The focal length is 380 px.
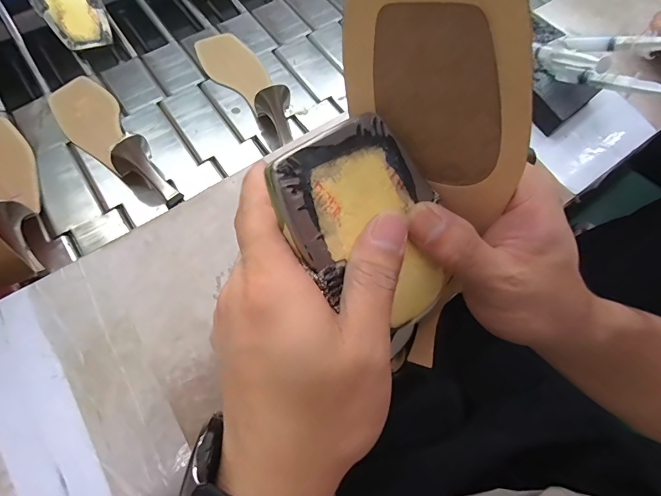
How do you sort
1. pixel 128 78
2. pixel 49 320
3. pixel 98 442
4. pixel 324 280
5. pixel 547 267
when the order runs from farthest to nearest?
pixel 128 78, pixel 49 320, pixel 98 442, pixel 547 267, pixel 324 280

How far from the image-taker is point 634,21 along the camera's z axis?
1.896 feet

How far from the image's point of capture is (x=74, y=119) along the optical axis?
1.652 ft

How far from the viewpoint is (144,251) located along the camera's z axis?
38.5 cm

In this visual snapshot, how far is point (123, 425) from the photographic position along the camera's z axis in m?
0.322

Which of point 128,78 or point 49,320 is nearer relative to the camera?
point 49,320

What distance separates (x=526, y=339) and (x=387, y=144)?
0.128m

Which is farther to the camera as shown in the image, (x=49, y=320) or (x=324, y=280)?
(x=49, y=320)

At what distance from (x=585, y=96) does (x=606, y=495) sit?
44.7 cm

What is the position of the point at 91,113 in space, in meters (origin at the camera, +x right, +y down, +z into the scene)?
(-0.323, -0.181, 0.511)

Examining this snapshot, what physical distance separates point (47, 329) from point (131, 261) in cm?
9.3

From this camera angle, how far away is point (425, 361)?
11.12 inches

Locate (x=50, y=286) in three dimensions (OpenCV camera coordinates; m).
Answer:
(-0.271, 0.037, 0.367)

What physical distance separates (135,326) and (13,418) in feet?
0.377

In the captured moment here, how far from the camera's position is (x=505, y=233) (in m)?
0.195

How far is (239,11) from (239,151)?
0.953 feet

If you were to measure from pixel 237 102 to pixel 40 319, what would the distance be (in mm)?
358

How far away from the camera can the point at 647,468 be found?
41.8 centimetres

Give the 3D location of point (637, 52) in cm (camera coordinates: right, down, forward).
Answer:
(34.6, -22.0, 42.7)

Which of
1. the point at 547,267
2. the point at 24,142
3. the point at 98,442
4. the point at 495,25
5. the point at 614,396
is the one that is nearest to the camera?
the point at 495,25

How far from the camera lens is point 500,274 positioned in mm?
184

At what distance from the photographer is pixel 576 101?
47.0cm
